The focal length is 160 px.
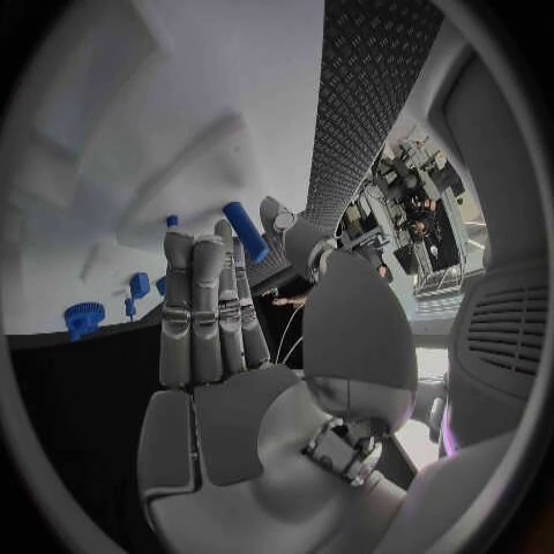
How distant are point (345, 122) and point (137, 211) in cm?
17.1

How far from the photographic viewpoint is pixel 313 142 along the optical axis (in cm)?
10.6

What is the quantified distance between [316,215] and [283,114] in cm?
21.5

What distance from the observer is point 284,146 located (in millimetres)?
99

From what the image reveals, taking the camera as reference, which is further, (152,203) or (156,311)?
(156,311)

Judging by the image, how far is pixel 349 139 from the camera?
0.398ft

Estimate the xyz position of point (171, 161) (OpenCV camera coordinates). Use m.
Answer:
(-0.056, -0.051, 0.065)

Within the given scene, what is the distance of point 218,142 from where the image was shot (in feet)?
0.232

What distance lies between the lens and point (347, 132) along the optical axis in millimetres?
112

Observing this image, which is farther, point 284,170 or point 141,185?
point 284,170

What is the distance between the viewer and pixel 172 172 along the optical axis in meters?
0.070

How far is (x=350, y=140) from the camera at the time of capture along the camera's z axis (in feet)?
0.405

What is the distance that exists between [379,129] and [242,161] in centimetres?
15.5

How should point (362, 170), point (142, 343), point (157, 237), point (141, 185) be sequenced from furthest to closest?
point (142, 343), point (362, 170), point (157, 237), point (141, 185)

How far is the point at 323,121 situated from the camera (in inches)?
3.74

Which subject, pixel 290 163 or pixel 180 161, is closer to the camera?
pixel 180 161

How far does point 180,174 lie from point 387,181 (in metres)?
2.455

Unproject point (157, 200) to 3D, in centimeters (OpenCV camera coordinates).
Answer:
(-7.2, -3.8, 7.6)

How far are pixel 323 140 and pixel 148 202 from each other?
14.4 cm

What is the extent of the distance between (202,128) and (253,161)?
4.3 cm

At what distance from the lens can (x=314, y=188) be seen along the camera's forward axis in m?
0.188

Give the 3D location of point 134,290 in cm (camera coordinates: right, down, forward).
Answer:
(-14.4, 1.2, 12.2)

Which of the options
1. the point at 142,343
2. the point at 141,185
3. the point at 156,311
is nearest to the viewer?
the point at 141,185
